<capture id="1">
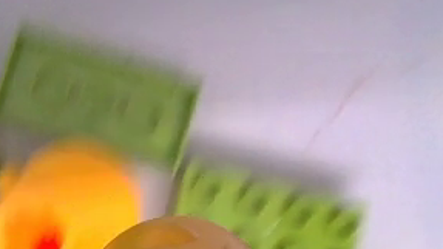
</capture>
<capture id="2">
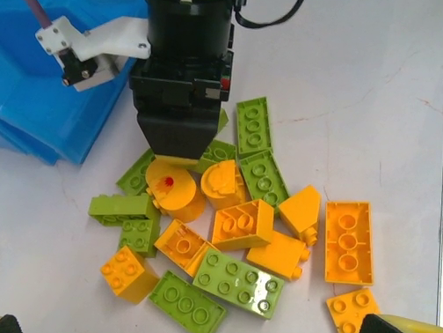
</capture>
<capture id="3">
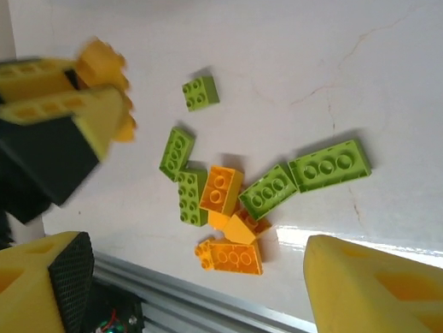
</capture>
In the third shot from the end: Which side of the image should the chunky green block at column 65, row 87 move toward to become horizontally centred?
Right
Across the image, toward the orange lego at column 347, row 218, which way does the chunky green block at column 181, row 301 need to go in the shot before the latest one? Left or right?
Right
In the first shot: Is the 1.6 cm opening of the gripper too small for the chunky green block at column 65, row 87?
Yep
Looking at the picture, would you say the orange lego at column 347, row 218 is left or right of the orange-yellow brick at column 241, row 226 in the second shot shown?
Right
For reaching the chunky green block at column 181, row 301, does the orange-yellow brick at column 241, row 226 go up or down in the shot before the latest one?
Down
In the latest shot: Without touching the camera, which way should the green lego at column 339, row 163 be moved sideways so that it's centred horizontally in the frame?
Left
